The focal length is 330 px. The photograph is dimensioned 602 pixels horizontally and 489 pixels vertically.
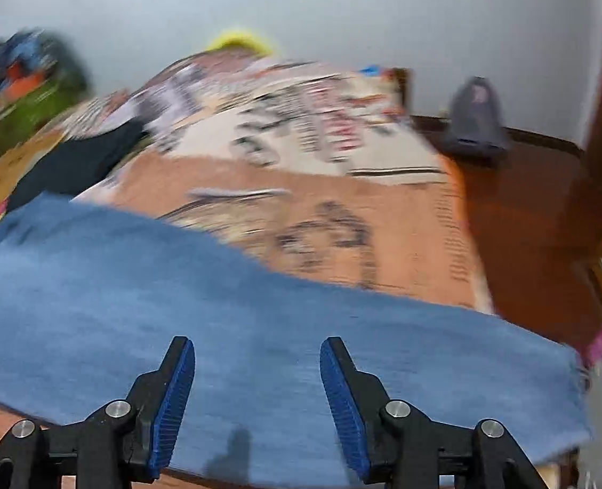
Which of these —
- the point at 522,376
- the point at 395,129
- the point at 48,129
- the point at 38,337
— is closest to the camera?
the point at 38,337

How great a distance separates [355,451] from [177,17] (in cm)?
177.2

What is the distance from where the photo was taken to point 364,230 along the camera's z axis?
13.36 inches

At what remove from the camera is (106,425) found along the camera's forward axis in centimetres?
5.8

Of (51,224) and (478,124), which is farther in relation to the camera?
(478,124)

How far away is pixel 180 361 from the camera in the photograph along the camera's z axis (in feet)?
0.300

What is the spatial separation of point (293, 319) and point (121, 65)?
183.1cm

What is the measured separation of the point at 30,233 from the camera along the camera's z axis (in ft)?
0.798

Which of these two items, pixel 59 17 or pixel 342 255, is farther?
pixel 59 17

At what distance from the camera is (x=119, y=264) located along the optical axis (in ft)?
0.713

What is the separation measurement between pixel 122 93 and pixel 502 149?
5.258 ft

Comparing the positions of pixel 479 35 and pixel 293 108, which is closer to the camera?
pixel 293 108

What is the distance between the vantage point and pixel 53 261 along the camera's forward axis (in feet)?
0.743

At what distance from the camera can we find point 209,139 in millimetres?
432

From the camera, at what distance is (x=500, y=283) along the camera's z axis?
93.3cm

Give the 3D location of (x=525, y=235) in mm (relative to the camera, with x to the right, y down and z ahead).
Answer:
(884, -49, 1071)

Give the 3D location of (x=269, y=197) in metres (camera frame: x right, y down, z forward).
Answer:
(-0.035, -0.054, 0.368)

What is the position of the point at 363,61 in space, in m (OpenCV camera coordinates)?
(0.334, -0.902, 1.436)

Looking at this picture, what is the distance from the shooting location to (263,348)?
19.8 centimetres

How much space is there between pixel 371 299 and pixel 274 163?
23.7 cm

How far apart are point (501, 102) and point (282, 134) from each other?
5.537 ft

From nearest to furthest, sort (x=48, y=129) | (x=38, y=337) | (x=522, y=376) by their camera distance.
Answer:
1. (x=38, y=337)
2. (x=522, y=376)
3. (x=48, y=129)

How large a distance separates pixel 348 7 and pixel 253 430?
164.1 centimetres
